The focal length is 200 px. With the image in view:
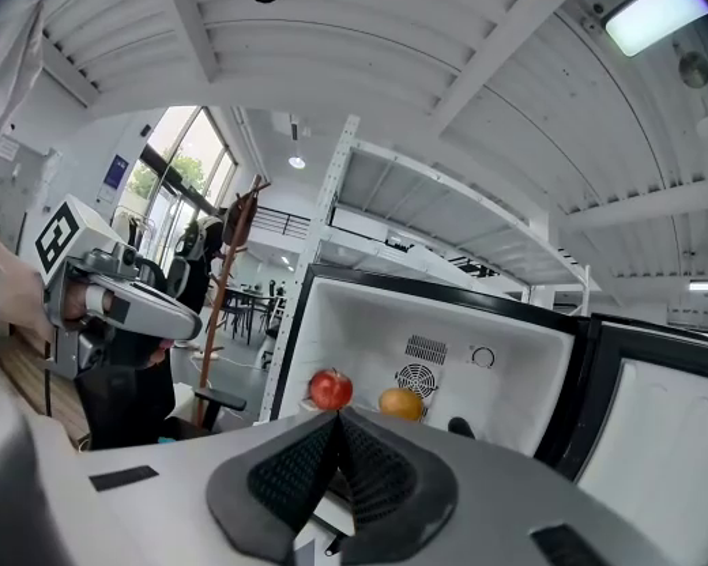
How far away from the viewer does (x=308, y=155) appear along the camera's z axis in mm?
5048

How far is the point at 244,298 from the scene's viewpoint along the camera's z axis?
386.2 centimetres

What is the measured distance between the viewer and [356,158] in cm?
85.9

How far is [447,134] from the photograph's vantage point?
1.50 meters

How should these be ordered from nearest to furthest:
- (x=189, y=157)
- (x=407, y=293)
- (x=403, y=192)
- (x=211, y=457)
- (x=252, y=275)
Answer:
(x=211, y=457)
(x=407, y=293)
(x=403, y=192)
(x=189, y=157)
(x=252, y=275)

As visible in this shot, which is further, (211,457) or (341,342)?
(341,342)

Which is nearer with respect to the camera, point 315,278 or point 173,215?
point 315,278

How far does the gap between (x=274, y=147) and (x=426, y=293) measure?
6.27m

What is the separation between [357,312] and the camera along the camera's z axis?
1.593ft

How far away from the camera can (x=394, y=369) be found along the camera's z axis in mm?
449

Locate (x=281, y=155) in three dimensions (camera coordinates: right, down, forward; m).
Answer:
(-1.978, -3.621, 5.184)

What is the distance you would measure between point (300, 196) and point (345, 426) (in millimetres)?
7122

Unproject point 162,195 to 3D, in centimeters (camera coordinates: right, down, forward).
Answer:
(-378.6, -189.2, 307.1)

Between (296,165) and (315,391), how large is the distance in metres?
6.52

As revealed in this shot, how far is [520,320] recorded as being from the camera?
0.679 feet

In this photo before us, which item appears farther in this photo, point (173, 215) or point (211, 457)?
point (173, 215)

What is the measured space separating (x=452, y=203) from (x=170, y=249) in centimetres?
540.2

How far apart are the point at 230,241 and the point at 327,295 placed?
2.566 ft

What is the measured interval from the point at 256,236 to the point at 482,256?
595.9 cm

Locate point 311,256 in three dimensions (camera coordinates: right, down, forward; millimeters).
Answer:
(-149, -95, 712)

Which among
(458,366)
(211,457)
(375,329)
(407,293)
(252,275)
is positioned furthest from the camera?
(252,275)

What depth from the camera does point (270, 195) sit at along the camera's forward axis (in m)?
6.26

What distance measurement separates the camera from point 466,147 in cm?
153.3
